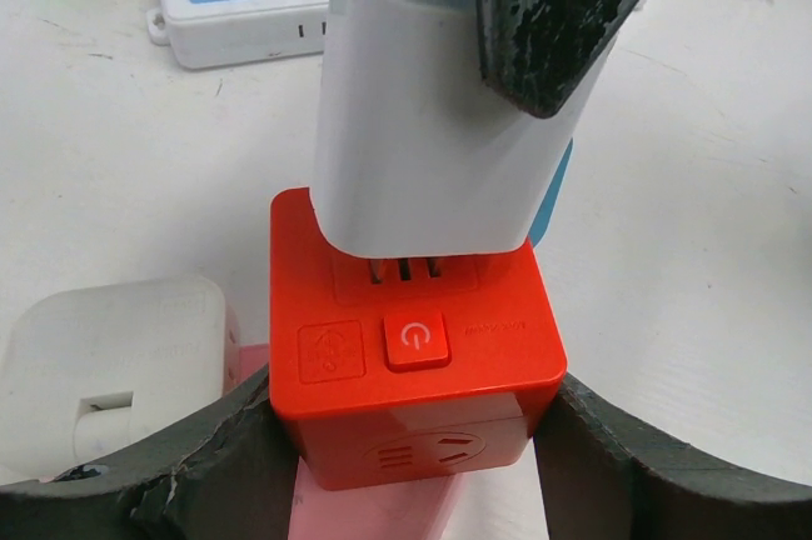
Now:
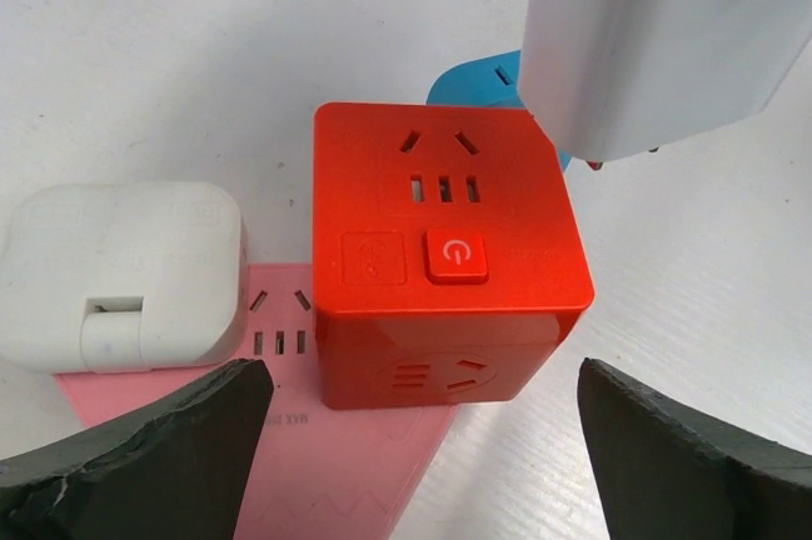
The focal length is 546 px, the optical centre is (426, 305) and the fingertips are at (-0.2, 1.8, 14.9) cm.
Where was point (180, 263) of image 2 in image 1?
[166, 356]
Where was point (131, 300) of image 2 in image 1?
[122, 396]
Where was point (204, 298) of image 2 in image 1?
[190, 386]
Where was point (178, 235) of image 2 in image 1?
[165, 329]
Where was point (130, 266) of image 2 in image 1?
[121, 364]
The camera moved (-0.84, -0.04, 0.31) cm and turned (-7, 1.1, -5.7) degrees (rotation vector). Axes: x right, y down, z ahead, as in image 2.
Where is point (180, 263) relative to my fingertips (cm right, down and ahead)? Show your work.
Same point in image 1: (166, 356)
Lens distortion: small
Without the rotation = (166, 356) rotated by (7, -1.1, 5.7) degrees = (153, 263)
Disparity in x = 153 - 180 = -27 px
Pixels from centre = 153 - 426 = -273 px
Depth = (focal length * move right - pixels from centre * move ahead) / disparity = (546 * (-0.84) - (-273) * 0.31) / (-27) = (-458.64 - (-84.63)) / (-27) = -374.01 / (-27) = 13.9 cm
Right of the camera = (x - centre x) * depth / focal length = (180 - 426) * 13.9 / 546 = -6.3 cm
Down from the camera = (y - centre y) * depth / focal length = (263 - 305) * 13.9 / 546 = -1.1 cm
Offset = (right, down, depth) - fingertips = (-6.3, -1.1, 13.9) - (-0.2, 1.8, 14.9) = (-6.1, -2.9, -1.0) cm
Would closing now pinch that exact spot? no
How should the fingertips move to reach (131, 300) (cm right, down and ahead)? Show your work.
Same point in image 1: (122, 396)
Lens distortion: small
Without the rotation = (122, 396) rotated by (7, -1.1, 5.7) degrees = (107, 298)
Disparity in x = 107 - 131 = -24 px
Pixels from centre = 107 - 426 = -319 px
Depth = (focal length * move right - pixels from centre * move ahead) / disparity = (546 * (-0.84) - (-319) * 0.31) / (-24) = (-458.64 - (-98.89)) / (-24) = -359.75 / (-24) = 15.0 cm
Right of the camera = (x - centre x) * depth / focal length = (131 - 426) * 15.0 / 546 = -8.1 cm
Down from the camera = (y - centre y) * depth / focal length = (300 - 305) * 15.0 / 546 = -0.1 cm
Offset = (right, down, depth) - fingertips = (-8.1, -0.1, 15.0) - (-0.2, 1.8, 14.9) = (-7.9, -1.9, 0.1) cm
Would closing now pinch that exact spot? no
